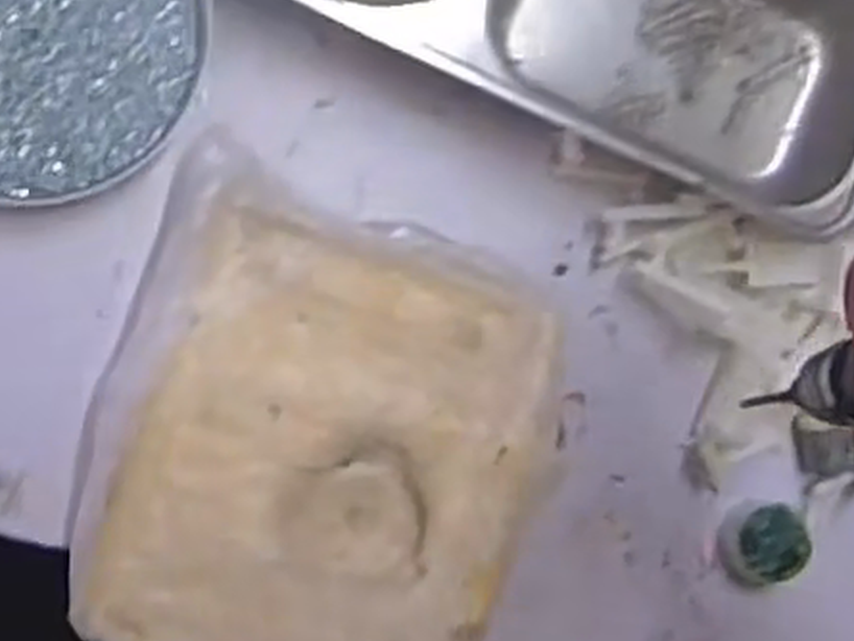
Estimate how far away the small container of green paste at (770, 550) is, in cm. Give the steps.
Edge pixels: (715, 545), (812, 545)
Actual span ~ 4.1 cm
Apparent span = 812 - 715 = 97 px
Focal length ~ 1190 px
Distance = focal length * actual span / apparent span = 1190 * 4.1 / 97 = 50.3 cm
